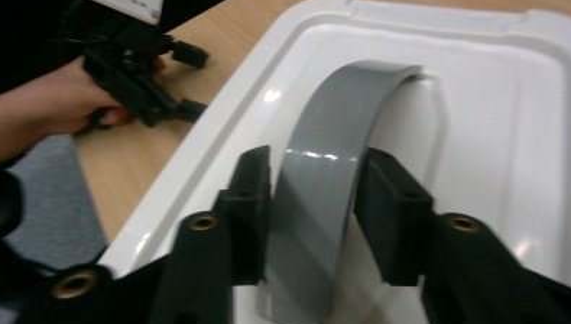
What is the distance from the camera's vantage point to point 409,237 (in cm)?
7.6

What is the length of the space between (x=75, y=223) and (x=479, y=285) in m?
1.191

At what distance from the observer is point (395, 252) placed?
0.254 feet

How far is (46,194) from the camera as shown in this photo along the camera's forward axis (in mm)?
1082

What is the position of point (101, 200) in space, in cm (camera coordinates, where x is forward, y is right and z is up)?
(30.3, -17.8, -3.7)

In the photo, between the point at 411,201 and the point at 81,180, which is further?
the point at 81,180

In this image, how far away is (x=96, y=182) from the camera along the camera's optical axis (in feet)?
1.035

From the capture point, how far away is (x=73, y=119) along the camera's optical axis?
0.314 meters

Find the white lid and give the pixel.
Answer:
(483, 94)

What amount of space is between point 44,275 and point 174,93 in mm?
328

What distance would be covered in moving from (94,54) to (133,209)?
0.141m

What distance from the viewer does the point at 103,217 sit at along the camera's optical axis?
292 mm

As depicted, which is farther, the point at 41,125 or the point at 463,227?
the point at 41,125

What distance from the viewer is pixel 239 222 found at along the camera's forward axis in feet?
0.250

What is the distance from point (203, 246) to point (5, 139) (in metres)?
0.343

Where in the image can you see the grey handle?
(338, 116)

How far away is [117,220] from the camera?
0.287 meters

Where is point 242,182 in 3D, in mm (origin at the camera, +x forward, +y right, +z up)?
(82, -11, -5)

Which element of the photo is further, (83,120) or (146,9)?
(83,120)
